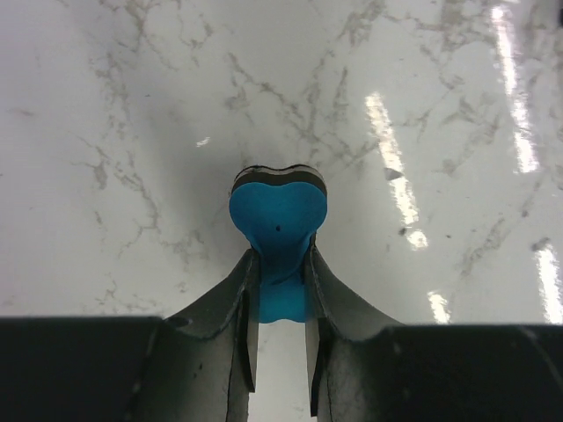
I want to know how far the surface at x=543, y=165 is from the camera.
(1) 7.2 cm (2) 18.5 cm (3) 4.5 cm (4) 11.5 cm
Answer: 2
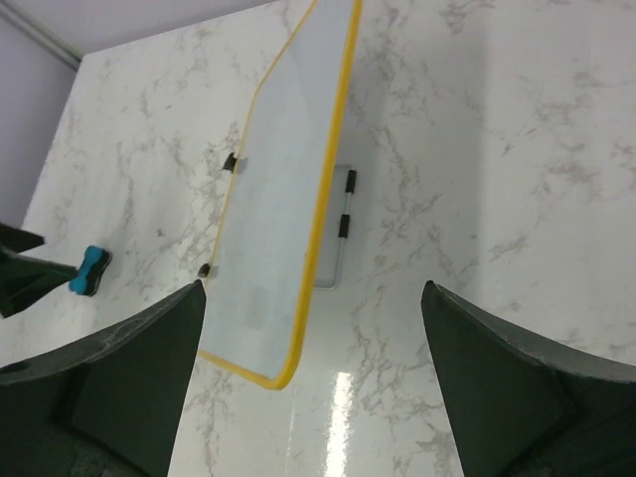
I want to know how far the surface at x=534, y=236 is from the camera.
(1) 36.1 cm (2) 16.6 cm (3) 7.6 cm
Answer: 1
